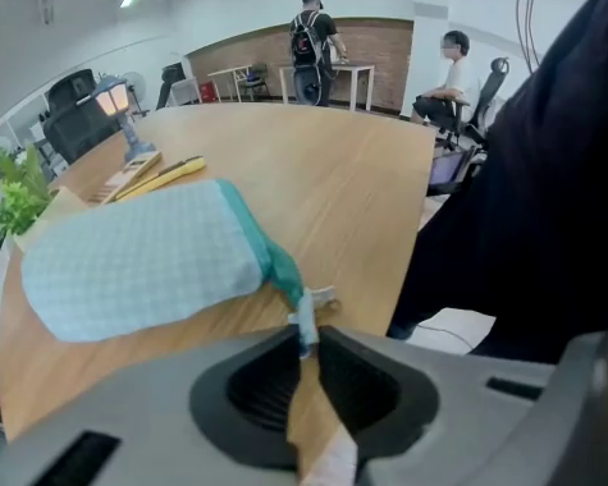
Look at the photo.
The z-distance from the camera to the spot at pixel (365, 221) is 17.1 centimetres.
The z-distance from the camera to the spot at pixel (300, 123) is 33.3 centimetres.
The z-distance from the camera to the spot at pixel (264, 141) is 29.2 centimetres.
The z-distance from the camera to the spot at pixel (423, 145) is 26.3 centimetres.
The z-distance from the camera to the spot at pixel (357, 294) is 13.1 centimetres.
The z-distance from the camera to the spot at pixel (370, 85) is 240.9 centimetres.
